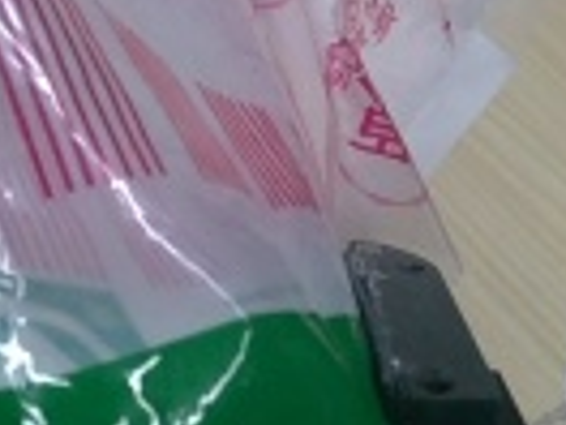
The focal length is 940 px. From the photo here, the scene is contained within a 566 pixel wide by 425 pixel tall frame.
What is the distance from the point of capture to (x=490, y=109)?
37.9 cm

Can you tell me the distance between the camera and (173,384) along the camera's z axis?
0.245 ft

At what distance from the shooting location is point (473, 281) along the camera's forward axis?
31.0 cm

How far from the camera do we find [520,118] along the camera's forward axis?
38.0 centimetres

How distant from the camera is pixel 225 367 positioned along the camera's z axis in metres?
0.077

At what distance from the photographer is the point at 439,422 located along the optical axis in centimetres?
8.4

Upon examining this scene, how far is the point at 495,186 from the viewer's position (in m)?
0.346

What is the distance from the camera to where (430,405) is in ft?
0.276

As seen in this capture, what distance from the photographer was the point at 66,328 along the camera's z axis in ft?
0.243
